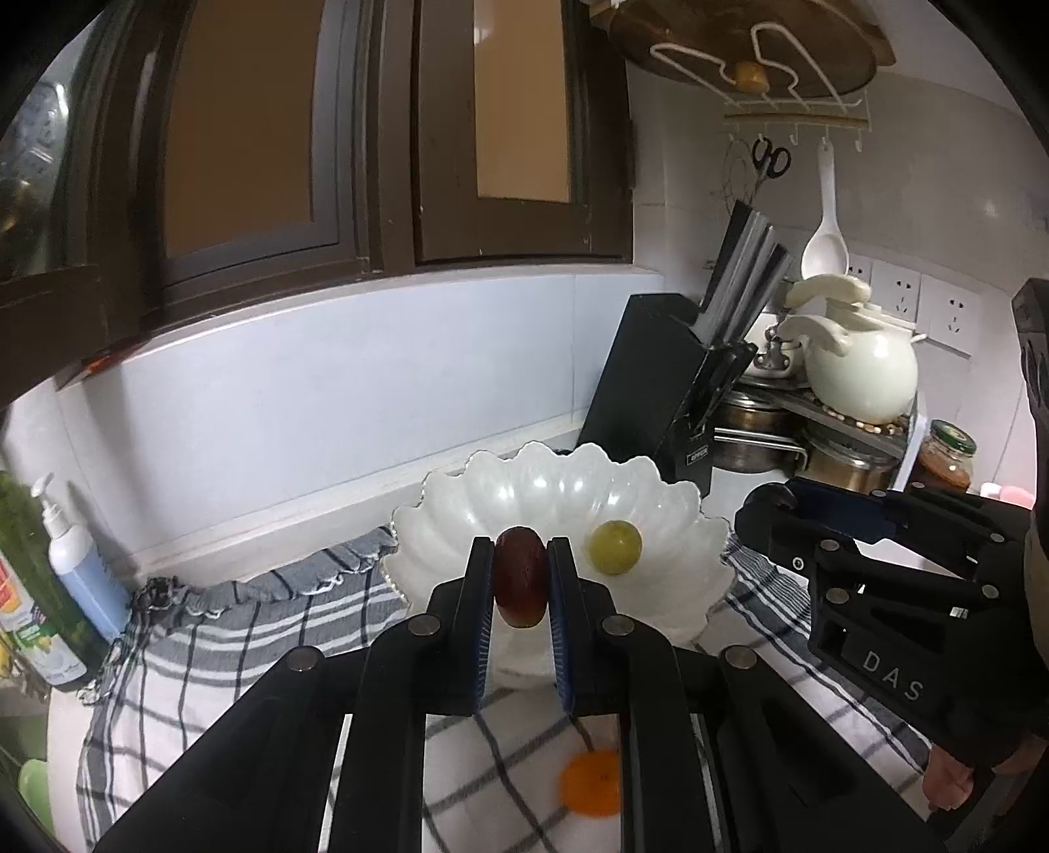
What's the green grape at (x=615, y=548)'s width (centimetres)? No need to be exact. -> approx. 5 cm
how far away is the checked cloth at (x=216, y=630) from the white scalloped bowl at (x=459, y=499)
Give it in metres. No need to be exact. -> approx. 0.29 m
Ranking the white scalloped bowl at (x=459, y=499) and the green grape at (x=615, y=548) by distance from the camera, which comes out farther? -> the white scalloped bowl
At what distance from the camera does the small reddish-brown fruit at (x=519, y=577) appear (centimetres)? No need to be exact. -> approx. 11 cm
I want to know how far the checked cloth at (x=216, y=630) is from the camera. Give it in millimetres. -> approx. 271 mm
